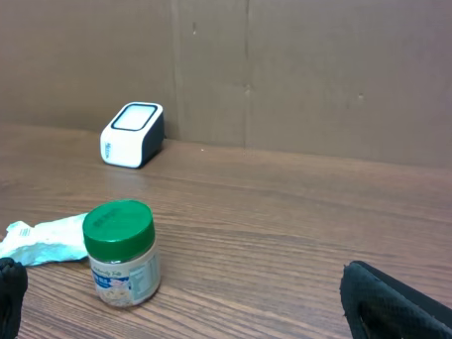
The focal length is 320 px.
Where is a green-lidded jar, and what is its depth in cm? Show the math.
Location: (118, 226)
Endpoints: (114, 201), (131, 305)
Size in the image = √((131 - 114)² + (305 - 201)²) = 105 px
True size ≈ 10.0 cm
Distance = focal length × true size / size in the image = 320 × 10.0 / 105 = 30.5 cm
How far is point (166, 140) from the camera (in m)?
0.71
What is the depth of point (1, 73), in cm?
87.8
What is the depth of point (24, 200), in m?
0.50
